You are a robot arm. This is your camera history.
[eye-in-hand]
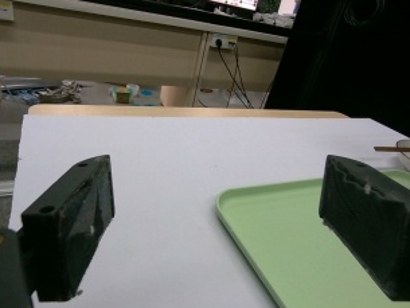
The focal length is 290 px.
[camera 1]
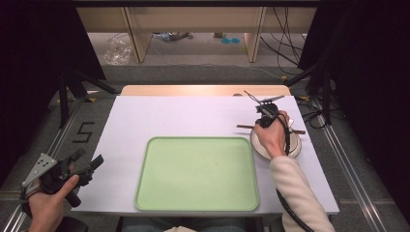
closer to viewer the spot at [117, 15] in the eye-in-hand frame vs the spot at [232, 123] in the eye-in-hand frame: The spot at [232, 123] in the eye-in-hand frame
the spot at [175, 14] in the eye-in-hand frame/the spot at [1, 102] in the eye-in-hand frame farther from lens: The spot at [1, 102] in the eye-in-hand frame
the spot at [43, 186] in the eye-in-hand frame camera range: 0.31 meters
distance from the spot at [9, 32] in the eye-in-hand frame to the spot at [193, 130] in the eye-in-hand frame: 1.40 meters
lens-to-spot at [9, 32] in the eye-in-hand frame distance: 1.38 meters
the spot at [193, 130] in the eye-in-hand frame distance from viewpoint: 0.50 meters
